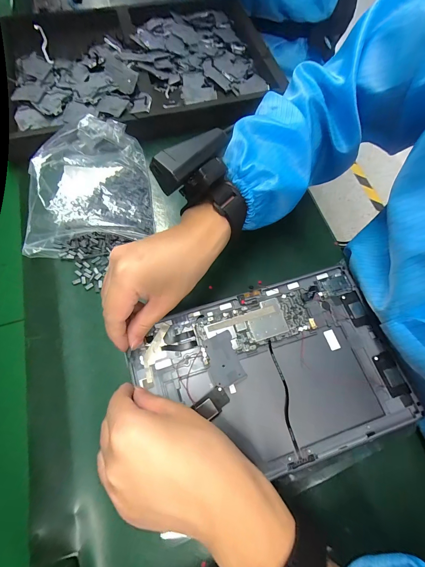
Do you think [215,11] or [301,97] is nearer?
[301,97]

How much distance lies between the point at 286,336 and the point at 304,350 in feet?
0.076

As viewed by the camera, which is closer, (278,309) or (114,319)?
(114,319)

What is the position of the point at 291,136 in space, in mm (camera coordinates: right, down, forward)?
(74, -138, 250)

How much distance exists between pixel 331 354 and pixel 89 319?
0.876 ft

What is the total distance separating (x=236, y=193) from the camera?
0.792ft

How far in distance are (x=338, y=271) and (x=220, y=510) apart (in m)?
0.252

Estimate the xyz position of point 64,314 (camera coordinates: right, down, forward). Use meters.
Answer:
(-0.169, 0.035, 0.304)

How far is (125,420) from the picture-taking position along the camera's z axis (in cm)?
17.4

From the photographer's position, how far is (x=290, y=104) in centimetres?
25.3

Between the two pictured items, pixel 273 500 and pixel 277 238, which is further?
pixel 277 238

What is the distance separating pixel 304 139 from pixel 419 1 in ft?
0.412

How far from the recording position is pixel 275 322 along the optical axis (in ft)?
0.927

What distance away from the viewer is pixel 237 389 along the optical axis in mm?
264

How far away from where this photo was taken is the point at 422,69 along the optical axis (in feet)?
0.664

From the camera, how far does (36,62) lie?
42.3 cm

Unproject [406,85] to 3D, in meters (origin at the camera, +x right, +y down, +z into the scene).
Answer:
(0.156, -0.160, 0.215)

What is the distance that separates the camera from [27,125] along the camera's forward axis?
384 millimetres

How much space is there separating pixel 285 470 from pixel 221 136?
0.297 meters

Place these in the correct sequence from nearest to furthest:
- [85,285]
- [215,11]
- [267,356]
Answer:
[267,356]
[85,285]
[215,11]

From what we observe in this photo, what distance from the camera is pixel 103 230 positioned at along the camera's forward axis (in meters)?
0.329

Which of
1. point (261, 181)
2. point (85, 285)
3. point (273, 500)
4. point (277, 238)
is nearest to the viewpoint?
point (273, 500)

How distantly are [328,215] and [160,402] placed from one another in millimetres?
1270
